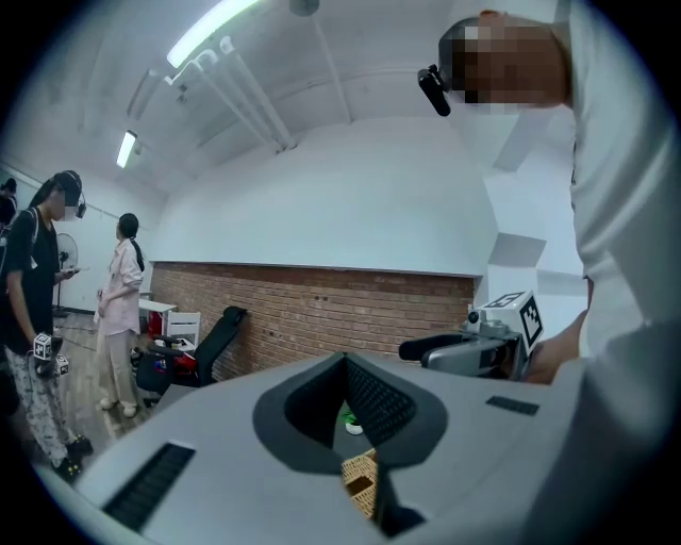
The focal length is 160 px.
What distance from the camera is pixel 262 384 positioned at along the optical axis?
0.212 ft

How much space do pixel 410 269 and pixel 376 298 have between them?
1.028 ft

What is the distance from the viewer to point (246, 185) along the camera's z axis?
1.584 metres

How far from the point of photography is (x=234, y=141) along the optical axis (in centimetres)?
163.7

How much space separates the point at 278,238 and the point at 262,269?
14.24 inches

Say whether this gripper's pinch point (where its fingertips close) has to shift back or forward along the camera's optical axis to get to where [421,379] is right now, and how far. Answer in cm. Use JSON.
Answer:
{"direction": "back", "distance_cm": 4.5}

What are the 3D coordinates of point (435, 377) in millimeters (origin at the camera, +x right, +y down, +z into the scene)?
(46, 51, 64)

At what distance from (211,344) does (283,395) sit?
1573 millimetres

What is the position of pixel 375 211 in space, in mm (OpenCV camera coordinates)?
(242, -445, 1098)

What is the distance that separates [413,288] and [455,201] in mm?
709

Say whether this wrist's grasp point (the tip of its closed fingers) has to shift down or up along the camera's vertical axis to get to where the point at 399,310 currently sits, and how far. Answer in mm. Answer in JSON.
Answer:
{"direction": "down", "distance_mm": 202}

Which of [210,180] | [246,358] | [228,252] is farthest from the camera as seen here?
[210,180]

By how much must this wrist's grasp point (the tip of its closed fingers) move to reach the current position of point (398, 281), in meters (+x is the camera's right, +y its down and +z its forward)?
(0.394, 0.005, 0.984)

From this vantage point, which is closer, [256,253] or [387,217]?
[387,217]

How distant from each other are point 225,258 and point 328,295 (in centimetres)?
115.3

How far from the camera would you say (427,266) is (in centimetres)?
93.7

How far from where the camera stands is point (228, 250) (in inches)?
56.53

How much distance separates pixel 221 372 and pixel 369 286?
1.798 m

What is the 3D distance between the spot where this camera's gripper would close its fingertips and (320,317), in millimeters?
1130

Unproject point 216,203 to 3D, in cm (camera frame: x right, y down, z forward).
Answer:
(-163.8, -91.4, 170.7)

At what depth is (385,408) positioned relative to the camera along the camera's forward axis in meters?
0.064

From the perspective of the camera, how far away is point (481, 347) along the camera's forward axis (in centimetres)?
12.7

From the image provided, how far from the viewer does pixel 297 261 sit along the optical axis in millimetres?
1182

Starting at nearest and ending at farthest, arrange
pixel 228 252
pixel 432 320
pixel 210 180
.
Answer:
pixel 432 320 < pixel 228 252 < pixel 210 180

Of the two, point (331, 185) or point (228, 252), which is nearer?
point (331, 185)

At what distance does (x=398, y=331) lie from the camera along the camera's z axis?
1.033 meters

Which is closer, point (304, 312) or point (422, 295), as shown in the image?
point (422, 295)
